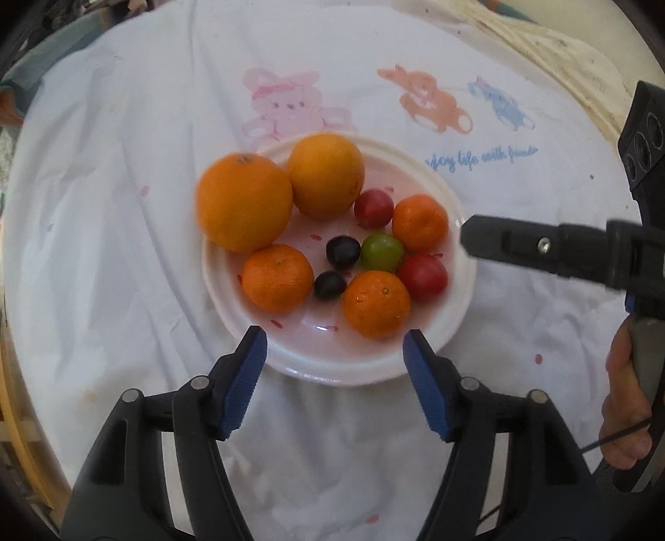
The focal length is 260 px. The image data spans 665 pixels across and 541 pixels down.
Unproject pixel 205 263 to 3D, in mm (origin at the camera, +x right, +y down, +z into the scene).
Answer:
(-83, -2, 152)

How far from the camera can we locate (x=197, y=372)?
0.136 m

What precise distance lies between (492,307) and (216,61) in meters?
0.419

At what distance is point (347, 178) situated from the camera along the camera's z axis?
0.164 meters

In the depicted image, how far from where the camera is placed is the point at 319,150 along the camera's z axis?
0.506 ft

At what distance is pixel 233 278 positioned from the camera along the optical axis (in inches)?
6.20

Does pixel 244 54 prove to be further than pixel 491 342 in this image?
Yes

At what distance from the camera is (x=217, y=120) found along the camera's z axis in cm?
20.5

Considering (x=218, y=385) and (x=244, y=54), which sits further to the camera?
(x=244, y=54)

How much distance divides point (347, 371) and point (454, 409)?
0.281 ft

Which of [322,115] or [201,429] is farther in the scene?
[322,115]

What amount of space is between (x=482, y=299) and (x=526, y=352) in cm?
7.4

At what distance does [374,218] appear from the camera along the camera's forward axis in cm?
18.5

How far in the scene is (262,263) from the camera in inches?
5.84

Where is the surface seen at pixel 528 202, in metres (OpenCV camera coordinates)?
(0.223, -0.073, 0.223)

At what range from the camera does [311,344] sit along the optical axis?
15.9cm

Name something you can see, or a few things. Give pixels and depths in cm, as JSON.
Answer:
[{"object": "white plate", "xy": [341, 371], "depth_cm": 14.2}, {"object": "cloth-covered tabletop", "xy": [125, 208], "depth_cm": 15.8}]

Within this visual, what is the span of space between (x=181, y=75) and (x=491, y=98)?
0.448m
